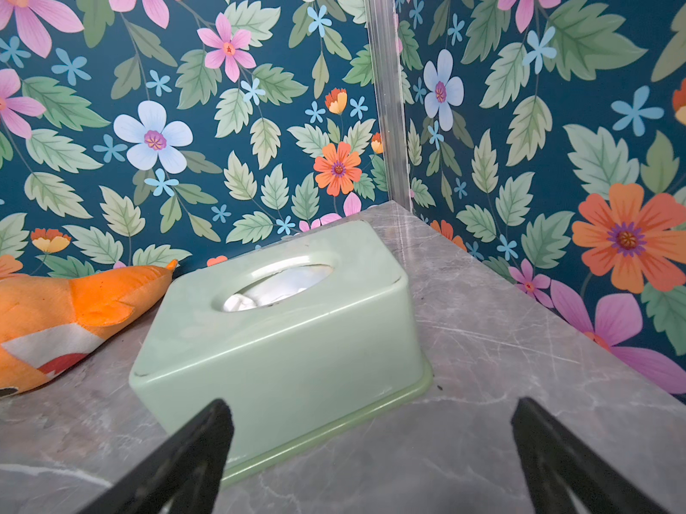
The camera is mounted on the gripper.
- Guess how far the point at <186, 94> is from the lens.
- From the lens, the point at <186, 94> is about 15.3 inches away.
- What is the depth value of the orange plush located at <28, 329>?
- The z-distance from the camera to the orange plush located at <28, 329> is 11.1 inches.
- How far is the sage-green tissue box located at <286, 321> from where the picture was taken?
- In camera coordinates, the sage-green tissue box located at <286, 321> has a depth of 7.0 inches.
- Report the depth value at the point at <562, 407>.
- The distance from the camera to the point at <562, 407> is 8.1 inches.
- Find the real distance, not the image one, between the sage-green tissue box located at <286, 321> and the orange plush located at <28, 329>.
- The vector from the sage-green tissue box located at <286, 321> to the orange plush located at <28, 329> has a length of 10.8 inches.
